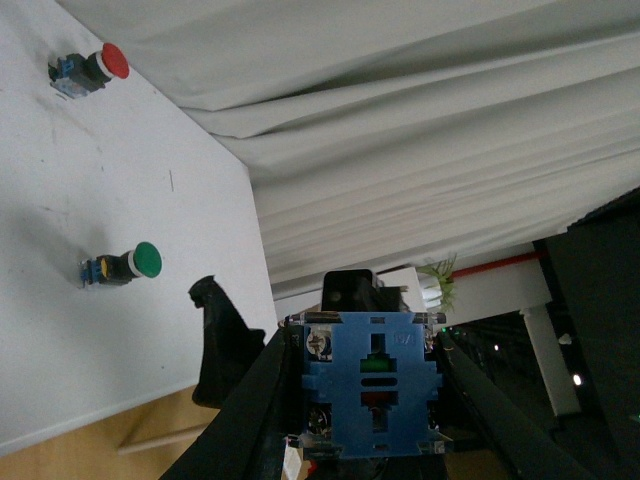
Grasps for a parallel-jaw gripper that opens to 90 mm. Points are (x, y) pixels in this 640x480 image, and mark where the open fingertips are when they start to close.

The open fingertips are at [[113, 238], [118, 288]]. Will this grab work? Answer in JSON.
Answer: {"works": true}

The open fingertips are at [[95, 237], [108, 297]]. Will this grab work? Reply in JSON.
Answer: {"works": false, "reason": "misses"}

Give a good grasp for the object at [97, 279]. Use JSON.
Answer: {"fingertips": [[117, 238], [133, 293]]}

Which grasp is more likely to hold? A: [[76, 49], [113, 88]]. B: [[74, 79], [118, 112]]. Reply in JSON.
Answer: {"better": "A", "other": "misses"}

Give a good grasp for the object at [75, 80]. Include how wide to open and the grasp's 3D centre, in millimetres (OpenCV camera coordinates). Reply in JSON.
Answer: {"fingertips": [[80, 40], [111, 94]], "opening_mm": 59, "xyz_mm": [-250, -197, 439]}

